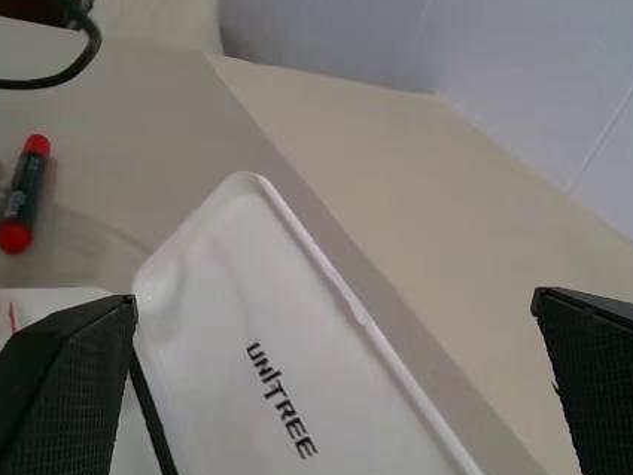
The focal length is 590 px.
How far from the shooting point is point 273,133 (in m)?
0.579

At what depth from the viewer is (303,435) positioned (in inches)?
8.11

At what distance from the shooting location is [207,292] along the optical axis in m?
0.260

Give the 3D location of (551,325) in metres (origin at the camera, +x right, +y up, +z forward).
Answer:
(0.039, -0.015, 0.098)

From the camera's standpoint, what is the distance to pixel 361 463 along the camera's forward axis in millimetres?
189

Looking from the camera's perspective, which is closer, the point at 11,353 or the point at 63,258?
the point at 11,353

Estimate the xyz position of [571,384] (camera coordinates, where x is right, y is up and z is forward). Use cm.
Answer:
(3.9, -2.3, 9.1)

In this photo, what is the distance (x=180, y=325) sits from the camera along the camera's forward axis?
26.3 cm

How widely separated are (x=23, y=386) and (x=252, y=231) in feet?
0.631

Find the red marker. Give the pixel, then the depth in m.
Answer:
(24, 194), 0.341 m

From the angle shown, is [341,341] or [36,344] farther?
[341,341]

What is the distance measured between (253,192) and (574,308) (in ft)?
0.611

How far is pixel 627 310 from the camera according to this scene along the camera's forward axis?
0.084 metres

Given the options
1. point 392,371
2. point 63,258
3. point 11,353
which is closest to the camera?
point 11,353

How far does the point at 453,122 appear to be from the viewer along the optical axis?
82.1cm

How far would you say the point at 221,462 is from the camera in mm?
222

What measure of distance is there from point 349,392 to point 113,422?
125 mm

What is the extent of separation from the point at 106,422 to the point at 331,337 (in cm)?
13.7
